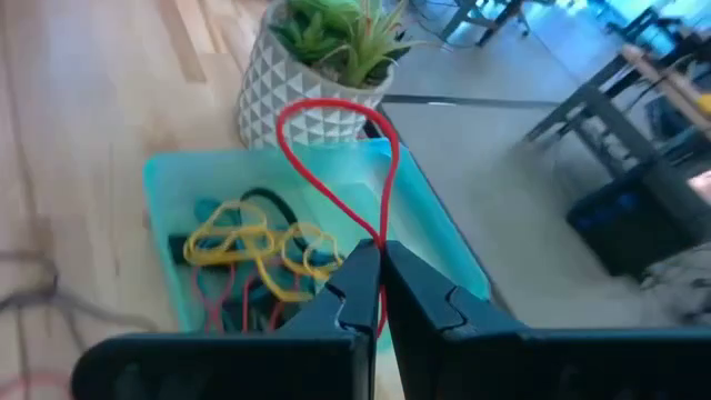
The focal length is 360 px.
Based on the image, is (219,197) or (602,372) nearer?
(602,372)

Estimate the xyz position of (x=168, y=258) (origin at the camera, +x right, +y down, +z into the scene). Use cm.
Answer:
(-12.1, 3.9, 23.5)

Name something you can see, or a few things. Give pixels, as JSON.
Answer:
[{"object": "red rubber band", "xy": [338, 167]}]

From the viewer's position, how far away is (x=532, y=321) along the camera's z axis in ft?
5.596

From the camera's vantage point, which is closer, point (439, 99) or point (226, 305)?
point (226, 305)

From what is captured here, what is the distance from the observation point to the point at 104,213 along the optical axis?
278 millimetres

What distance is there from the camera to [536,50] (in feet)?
14.092

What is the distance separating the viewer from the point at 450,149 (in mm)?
2228

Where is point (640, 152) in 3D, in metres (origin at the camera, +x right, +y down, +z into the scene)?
(1.859, -0.294, 2.319)

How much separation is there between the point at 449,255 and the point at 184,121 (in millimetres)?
298

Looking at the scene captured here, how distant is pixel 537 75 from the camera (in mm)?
3825

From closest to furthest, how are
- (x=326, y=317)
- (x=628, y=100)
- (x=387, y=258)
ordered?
(x=326, y=317), (x=387, y=258), (x=628, y=100)

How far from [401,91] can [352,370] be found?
2444 millimetres

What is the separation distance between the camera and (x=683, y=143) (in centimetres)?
244.4

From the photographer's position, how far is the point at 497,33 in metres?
3.985

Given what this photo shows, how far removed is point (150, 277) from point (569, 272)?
7.530 ft

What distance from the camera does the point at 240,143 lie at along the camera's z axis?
0.378m

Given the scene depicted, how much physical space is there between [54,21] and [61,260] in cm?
26.0
